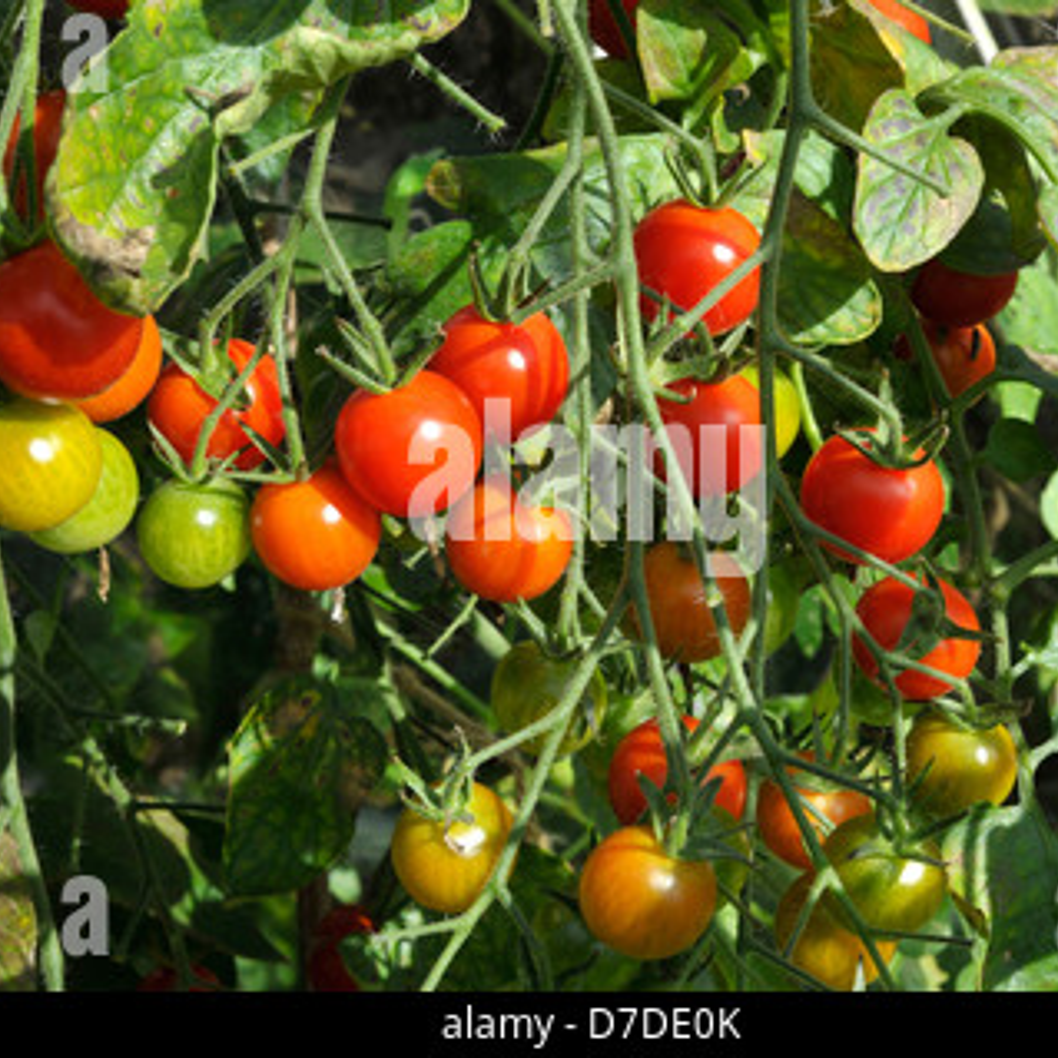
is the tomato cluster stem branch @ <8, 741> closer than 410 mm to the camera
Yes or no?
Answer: No.
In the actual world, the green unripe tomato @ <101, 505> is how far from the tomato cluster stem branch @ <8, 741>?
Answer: ~71 mm.
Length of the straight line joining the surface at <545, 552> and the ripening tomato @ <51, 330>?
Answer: ~102 mm.
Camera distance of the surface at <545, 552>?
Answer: ~480 mm.
